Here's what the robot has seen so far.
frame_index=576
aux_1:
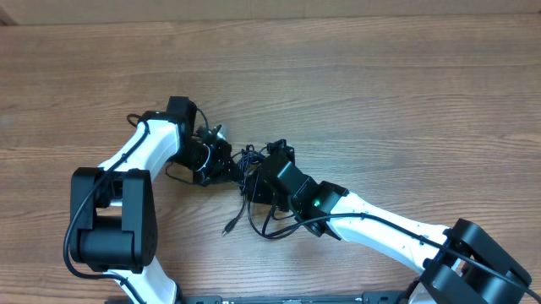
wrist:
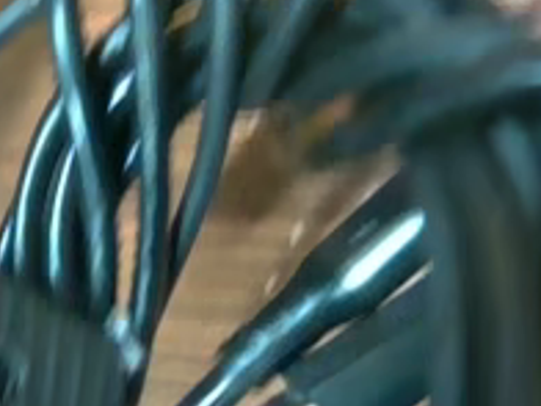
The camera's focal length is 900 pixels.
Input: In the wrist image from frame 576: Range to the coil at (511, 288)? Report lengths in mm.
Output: 102
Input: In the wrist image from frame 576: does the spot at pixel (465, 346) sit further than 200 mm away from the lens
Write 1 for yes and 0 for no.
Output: 0
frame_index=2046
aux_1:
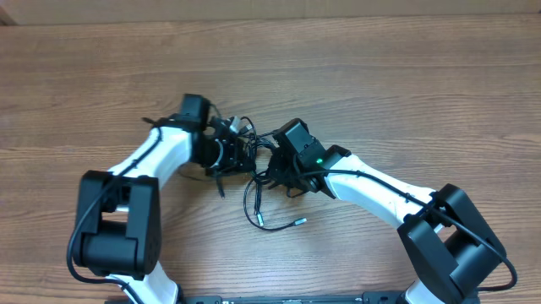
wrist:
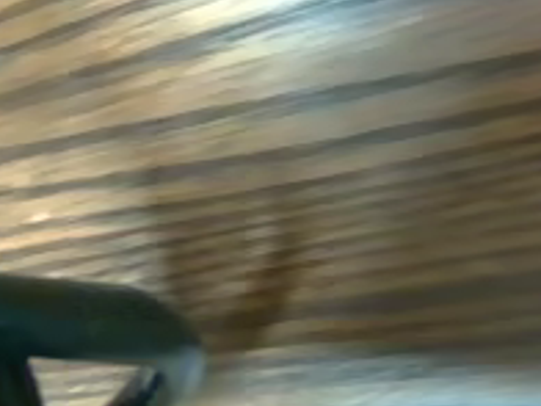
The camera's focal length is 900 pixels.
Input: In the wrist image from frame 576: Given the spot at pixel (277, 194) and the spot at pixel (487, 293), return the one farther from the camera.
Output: spot at pixel (277, 194)
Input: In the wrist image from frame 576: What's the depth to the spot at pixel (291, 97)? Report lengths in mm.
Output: 121
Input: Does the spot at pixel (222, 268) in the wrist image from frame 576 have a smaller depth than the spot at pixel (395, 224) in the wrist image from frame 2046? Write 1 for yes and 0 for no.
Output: 0
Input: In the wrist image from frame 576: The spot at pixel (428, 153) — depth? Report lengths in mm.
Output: 108
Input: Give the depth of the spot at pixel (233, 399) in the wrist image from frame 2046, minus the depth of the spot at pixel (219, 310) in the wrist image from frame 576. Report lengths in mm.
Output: -57
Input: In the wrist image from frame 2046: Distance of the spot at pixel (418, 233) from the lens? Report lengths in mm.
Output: 110
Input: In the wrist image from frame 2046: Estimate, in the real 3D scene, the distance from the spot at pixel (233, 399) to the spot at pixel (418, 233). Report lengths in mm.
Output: 33
